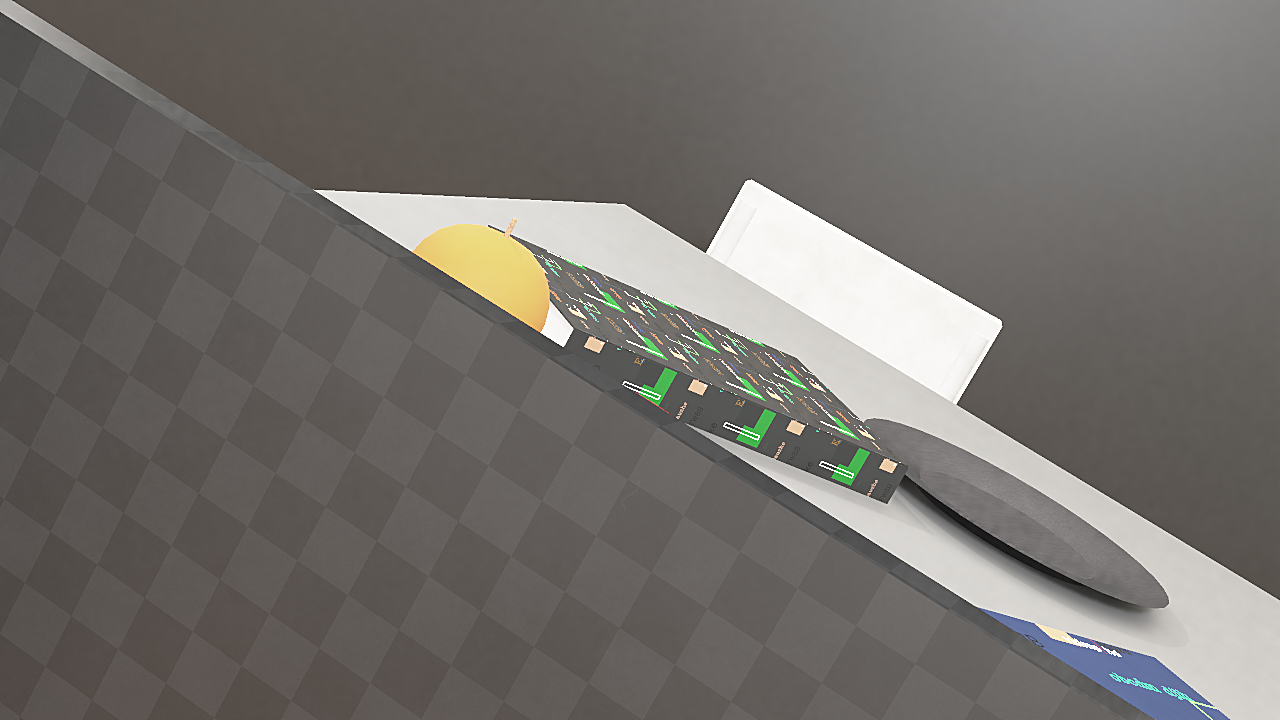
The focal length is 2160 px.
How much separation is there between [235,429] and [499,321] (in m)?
0.081

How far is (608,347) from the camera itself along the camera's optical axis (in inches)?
46.55

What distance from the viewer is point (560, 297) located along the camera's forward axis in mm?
1224

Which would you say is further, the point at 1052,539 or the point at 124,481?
the point at 1052,539

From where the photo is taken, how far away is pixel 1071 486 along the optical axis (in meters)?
1.680

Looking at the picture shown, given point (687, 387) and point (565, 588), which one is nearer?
point (565, 588)

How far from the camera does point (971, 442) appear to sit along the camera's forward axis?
1.633 metres

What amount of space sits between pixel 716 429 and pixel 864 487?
0.362 ft

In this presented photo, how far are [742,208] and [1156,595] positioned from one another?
5.773ft

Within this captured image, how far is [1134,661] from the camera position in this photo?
2.996 feet

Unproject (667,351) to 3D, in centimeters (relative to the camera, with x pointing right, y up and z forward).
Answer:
(1.6, 0.5, 123.8)

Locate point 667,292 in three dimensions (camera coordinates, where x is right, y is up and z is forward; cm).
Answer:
(2.0, 4.9, 156.2)

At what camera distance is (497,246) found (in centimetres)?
105.1

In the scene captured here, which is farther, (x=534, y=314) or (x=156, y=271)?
(x=534, y=314)

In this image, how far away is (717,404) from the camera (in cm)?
122.2

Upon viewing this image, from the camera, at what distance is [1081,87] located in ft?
13.266

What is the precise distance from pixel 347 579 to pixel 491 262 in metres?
0.477
